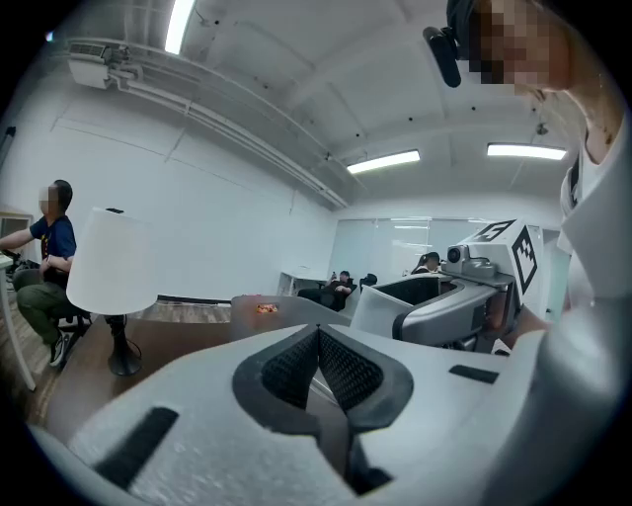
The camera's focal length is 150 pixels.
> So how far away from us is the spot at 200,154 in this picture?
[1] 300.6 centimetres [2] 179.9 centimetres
2
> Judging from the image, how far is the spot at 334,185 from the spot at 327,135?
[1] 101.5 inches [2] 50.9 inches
2
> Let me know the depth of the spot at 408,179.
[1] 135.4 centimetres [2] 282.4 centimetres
2
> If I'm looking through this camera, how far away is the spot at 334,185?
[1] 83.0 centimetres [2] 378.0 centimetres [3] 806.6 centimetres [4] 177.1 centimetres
2
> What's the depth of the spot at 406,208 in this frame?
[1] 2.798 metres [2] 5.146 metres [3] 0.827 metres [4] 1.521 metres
1
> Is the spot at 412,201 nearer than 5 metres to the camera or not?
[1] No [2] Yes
2
